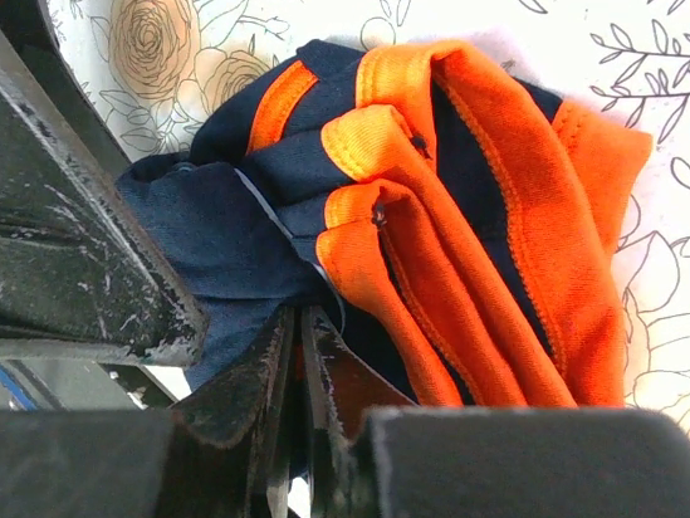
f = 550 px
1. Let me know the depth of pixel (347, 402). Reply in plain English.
Roughly 81 mm.
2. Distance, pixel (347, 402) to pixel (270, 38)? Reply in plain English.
Around 109 mm, point to point.
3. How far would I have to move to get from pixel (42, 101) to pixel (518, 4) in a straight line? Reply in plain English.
Best guess: 99 mm.
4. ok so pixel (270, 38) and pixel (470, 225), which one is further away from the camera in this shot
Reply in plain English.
Pixel (270, 38) is the more distant one.
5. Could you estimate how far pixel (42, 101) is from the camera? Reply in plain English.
Pixel (42, 101) sits about 90 mm away.
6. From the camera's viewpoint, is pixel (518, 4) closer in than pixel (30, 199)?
No.
